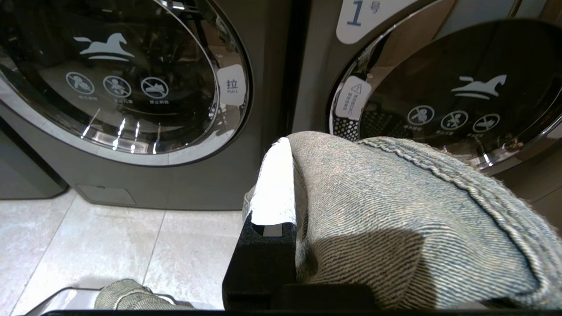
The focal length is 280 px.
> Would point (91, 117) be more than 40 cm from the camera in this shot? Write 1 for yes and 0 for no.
1
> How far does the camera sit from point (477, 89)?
I'd say 56 cm.
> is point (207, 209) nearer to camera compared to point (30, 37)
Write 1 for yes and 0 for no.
0
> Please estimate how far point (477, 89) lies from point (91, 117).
They're about 83 cm apart.
